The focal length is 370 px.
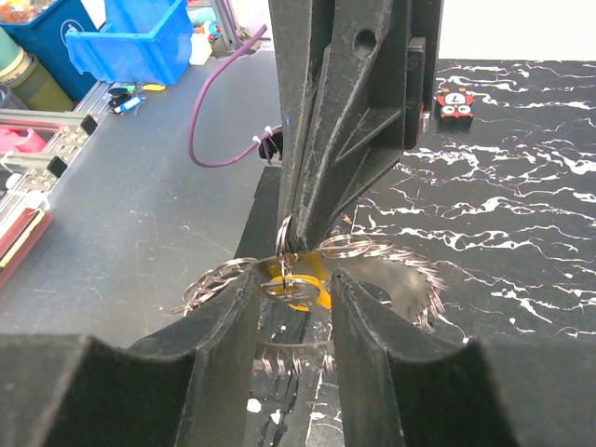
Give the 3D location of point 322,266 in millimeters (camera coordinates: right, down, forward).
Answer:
(10, 17, 154)

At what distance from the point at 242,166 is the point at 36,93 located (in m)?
1.924

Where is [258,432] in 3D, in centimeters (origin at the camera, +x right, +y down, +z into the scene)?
(-4.3, 21.8, 38.6)

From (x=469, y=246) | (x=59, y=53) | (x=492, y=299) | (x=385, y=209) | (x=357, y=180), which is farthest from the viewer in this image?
(x=59, y=53)

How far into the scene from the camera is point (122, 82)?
0.782m

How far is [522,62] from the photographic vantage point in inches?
24.42

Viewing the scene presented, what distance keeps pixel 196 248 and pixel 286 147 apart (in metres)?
0.409

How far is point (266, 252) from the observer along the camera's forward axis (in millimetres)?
498

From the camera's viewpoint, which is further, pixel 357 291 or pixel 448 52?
pixel 448 52

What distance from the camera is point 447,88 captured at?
0.613 m

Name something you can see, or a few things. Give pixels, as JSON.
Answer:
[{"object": "keyring", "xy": [410, 265]}, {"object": "orange key", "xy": [324, 299]}]

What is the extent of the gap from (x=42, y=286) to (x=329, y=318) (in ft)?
1.384

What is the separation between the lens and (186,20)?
741 mm

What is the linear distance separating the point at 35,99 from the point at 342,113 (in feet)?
7.674

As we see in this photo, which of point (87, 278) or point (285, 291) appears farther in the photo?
point (87, 278)

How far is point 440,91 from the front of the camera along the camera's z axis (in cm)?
61.1

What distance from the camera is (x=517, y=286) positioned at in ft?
1.380

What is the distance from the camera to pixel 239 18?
30.01 inches
